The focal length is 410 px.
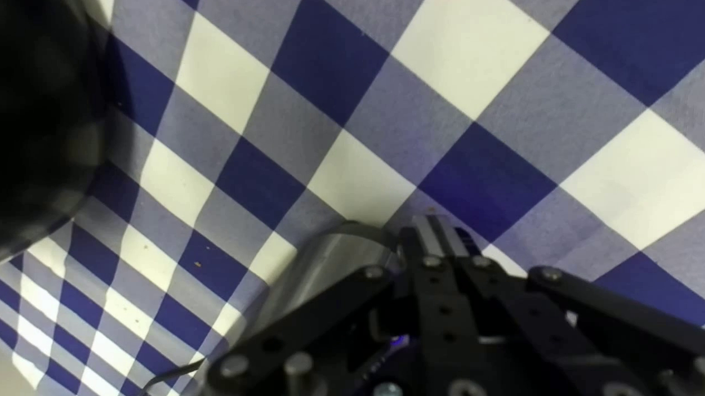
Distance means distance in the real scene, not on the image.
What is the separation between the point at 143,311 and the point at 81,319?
9.6cm

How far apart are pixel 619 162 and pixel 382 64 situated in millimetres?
102

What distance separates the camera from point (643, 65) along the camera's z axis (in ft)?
0.464

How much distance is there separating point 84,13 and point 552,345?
254 millimetres

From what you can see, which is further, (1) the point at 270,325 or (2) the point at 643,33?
(2) the point at 643,33

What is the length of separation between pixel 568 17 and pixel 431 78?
0.171 ft

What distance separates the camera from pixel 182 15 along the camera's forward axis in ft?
0.643

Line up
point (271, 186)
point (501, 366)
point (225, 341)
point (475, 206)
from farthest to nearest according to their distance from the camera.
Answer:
point (225, 341) → point (271, 186) → point (475, 206) → point (501, 366)

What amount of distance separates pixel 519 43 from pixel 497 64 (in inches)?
0.42

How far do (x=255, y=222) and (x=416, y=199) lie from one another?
10.1 centimetres

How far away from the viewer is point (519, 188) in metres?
0.178

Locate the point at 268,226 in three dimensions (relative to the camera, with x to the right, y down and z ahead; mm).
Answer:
(-50, 17, 242)

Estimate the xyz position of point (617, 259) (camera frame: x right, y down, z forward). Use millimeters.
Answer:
(115, 27, 177)

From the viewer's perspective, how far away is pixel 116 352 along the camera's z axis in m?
0.391

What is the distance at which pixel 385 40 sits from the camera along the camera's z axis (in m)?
0.168

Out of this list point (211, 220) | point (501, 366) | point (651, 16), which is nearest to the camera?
point (501, 366)

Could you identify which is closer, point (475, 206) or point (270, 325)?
point (270, 325)

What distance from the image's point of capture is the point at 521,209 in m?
0.182

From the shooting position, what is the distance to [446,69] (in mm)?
165

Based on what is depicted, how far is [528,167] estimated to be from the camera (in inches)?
6.78

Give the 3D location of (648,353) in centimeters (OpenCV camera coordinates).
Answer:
(7.2, 3.8, 10.0)

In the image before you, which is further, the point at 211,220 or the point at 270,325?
the point at 211,220

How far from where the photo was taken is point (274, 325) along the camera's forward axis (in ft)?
0.320
